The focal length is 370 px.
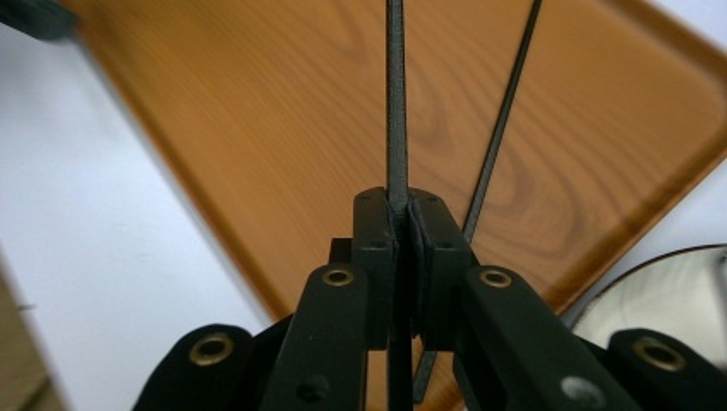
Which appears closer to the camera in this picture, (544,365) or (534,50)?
(544,365)

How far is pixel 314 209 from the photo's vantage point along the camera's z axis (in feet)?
0.62

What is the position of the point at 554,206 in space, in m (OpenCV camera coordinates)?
(0.094, 0.001, 0.183)

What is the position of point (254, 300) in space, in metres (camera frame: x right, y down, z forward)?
(-0.051, 0.045, 0.176)

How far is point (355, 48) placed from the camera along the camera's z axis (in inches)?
8.70

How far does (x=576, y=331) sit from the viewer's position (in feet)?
0.46

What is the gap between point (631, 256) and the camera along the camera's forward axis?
0.17 meters

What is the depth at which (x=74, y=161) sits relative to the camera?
205mm

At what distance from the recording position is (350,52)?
0.22 m

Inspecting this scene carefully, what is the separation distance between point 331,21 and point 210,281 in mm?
168

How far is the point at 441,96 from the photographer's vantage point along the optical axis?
20.7cm

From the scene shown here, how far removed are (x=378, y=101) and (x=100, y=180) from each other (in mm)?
157

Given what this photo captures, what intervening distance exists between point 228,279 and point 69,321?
3.08 inches

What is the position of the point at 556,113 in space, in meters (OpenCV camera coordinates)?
(0.104, -0.049, 0.199)

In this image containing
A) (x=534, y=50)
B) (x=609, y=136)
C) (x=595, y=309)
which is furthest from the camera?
(x=534, y=50)

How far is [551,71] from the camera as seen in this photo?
208mm

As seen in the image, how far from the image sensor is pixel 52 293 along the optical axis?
0.596 ft

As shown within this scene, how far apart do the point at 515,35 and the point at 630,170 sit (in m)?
0.10

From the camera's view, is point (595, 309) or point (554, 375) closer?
point (554, 375)

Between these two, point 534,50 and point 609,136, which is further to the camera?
point 534,50

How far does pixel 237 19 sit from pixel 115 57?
0.08 metres

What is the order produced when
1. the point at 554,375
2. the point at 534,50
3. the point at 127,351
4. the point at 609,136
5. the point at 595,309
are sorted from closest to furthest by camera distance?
1. the point at 554,375
2. the point at 595,309
3. the point at 127,351
4. the point at 609,136
5. the point at 534,50

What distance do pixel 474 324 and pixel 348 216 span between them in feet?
0.41
